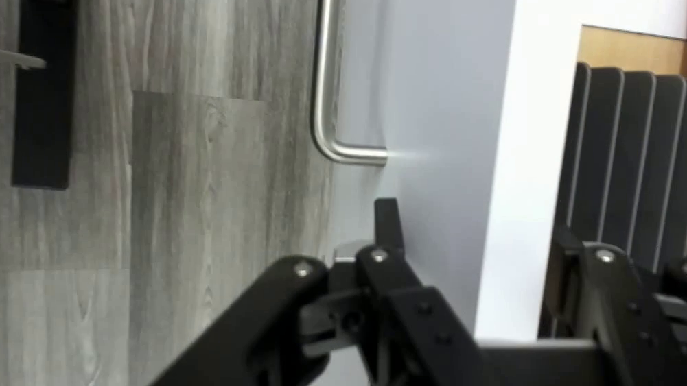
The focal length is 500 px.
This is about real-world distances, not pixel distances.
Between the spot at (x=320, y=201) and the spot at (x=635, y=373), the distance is 86 cm.
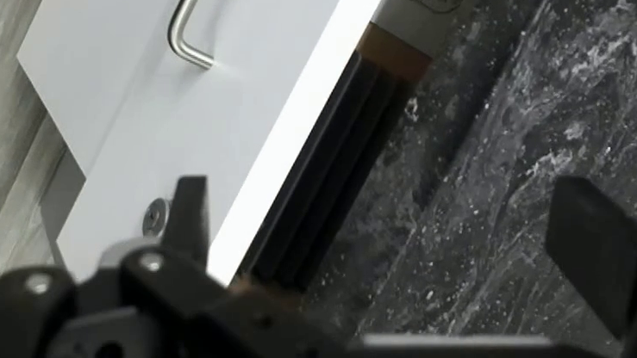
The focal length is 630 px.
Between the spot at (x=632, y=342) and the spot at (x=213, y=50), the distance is 29 cm.
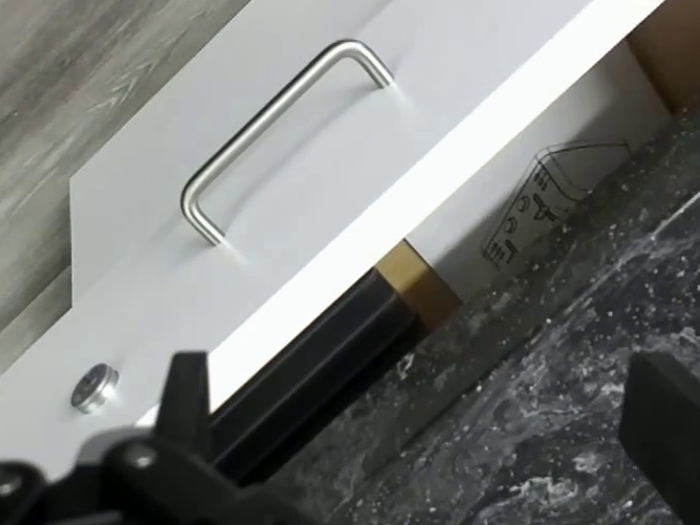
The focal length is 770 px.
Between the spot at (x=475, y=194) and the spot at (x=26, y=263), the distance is 73 cm.
